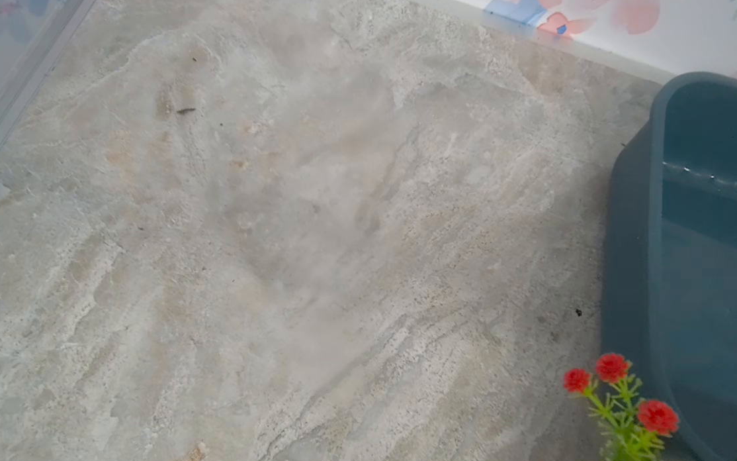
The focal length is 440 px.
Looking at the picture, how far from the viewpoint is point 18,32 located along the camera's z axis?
37.3cm

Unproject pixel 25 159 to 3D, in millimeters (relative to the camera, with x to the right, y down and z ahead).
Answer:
(-230, -43, 296)

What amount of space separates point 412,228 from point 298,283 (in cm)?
9.0

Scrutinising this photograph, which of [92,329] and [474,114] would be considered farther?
[474,114]

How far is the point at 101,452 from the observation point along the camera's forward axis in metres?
0.23

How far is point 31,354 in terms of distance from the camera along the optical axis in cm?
24.9

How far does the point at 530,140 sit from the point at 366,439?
251 mm

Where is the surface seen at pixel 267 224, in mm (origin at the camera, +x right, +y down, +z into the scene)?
(-70, -2, 304)

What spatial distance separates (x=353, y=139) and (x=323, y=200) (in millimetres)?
55

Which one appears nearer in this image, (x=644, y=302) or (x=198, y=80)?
(x=644, y=302)

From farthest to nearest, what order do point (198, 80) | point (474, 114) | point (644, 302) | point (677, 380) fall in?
point (474, 114) → point (198, 80) → point (677, 380) → point (644, 302)

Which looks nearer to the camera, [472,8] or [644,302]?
[644,302]

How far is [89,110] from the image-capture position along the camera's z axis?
31.8 cm

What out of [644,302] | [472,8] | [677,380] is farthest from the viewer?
[472,8]

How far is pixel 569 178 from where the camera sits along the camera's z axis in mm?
359

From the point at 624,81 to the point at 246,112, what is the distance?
12.91 inches

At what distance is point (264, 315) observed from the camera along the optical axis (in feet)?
0.91

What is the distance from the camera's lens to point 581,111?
389 mm

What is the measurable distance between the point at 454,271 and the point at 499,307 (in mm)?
38

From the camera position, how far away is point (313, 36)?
1.239 ft

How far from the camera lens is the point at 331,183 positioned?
0.33 metres

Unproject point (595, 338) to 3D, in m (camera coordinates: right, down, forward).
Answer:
(0.156, 0.071, 0.306)

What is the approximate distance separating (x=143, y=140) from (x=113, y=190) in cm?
4.1
